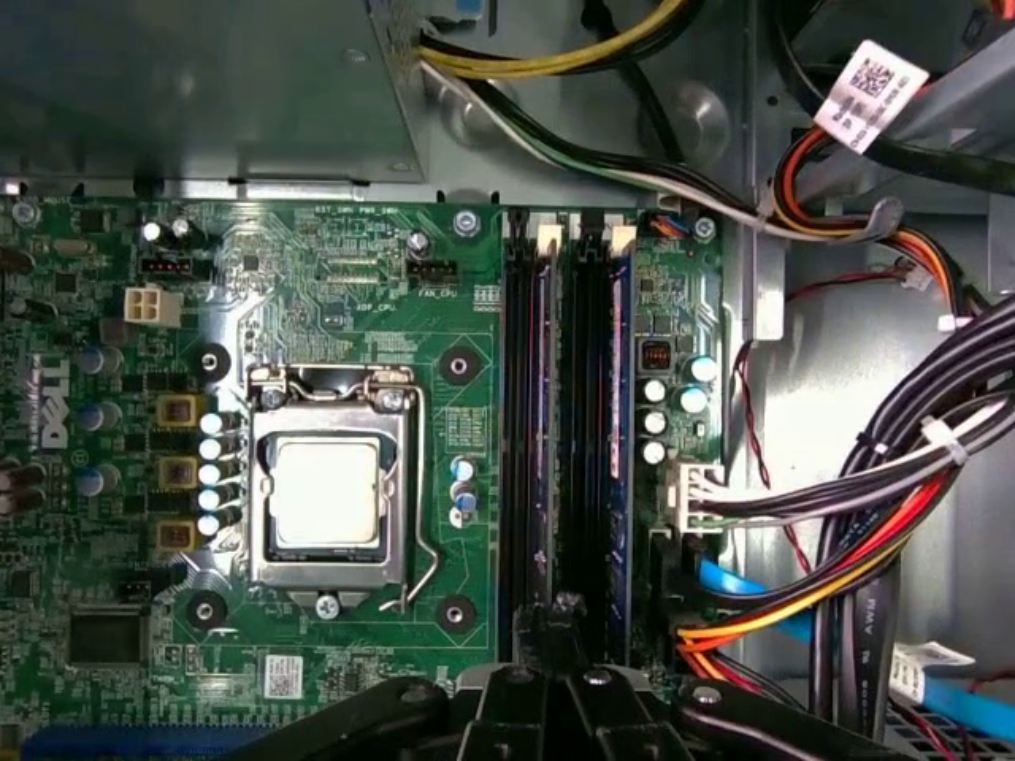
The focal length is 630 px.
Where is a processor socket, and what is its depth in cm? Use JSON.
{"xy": [325, 500], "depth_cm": 18.4}
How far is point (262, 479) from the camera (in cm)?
18.4
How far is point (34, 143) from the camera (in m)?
0.170
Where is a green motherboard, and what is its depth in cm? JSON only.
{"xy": [319, 286], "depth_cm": 19.1}
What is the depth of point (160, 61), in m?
0.127
